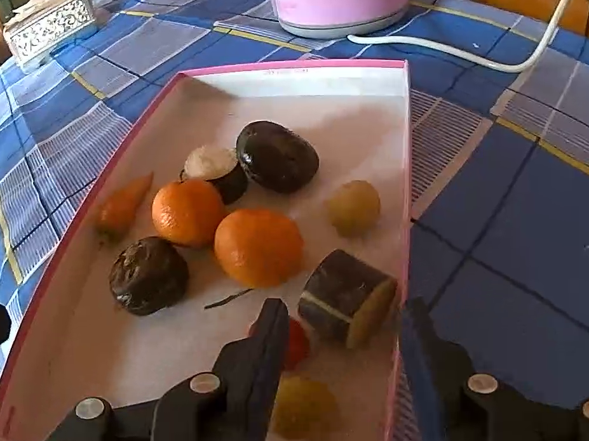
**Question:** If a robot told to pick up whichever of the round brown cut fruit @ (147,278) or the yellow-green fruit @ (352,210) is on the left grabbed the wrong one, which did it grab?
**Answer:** The yellow-green fruit.

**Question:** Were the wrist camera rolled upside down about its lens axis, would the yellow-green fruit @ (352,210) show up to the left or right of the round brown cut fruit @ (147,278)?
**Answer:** Left.

